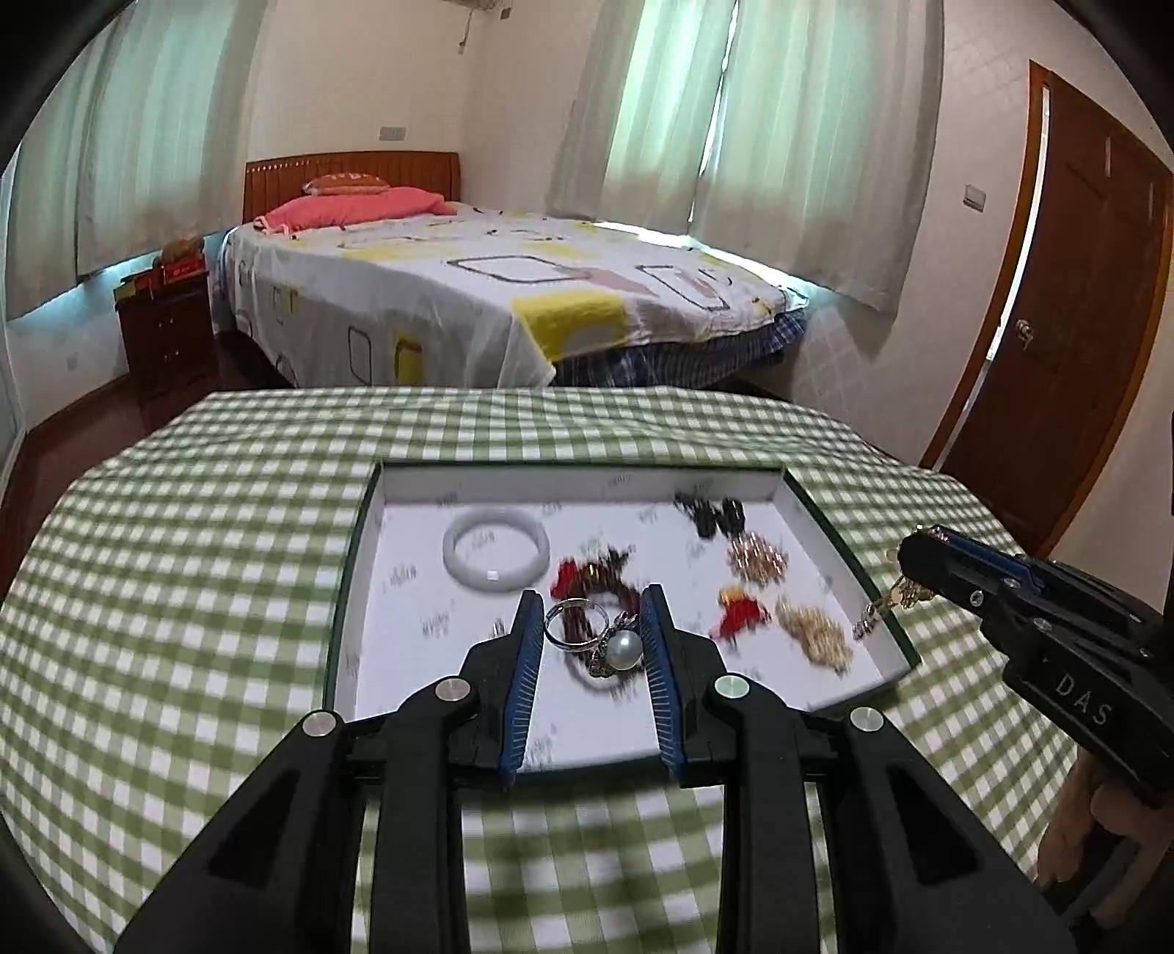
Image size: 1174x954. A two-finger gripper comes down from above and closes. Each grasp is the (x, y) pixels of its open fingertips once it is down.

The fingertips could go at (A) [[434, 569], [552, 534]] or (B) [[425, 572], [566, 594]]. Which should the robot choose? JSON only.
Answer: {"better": "A", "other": "slips"}

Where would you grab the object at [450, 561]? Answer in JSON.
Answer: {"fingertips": [[431, 540], [564, 549]]}

